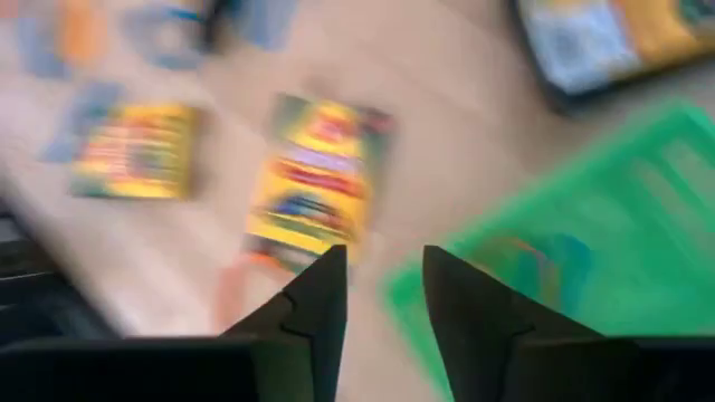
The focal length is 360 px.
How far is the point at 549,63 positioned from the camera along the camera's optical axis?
0.653 feet

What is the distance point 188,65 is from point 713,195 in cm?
34.7

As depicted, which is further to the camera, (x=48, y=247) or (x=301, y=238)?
(x=48, y=247)

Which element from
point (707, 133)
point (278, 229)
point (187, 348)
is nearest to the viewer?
point (187, 348)

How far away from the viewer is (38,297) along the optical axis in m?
0.288

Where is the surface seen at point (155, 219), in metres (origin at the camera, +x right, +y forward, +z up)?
(-0.156, 0.283, -0.016)

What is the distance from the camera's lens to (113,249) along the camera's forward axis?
292 millimetres

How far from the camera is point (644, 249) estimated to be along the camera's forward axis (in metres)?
0.192

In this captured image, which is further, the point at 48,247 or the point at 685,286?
the point at 48,247

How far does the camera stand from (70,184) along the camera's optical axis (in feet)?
1.020

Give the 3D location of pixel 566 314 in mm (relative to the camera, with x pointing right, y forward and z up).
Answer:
(117, 199, -64)

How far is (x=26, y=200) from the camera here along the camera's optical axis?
0.325 meters

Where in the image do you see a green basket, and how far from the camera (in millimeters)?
(581, 246), 200 millimeters

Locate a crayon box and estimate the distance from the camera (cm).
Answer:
(313, 178), 23.6 cm

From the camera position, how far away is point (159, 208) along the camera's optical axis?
0.283m

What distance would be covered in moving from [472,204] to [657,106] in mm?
112

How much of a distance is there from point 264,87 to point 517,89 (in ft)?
0.566

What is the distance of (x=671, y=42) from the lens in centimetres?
18.7

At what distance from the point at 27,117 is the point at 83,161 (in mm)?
87
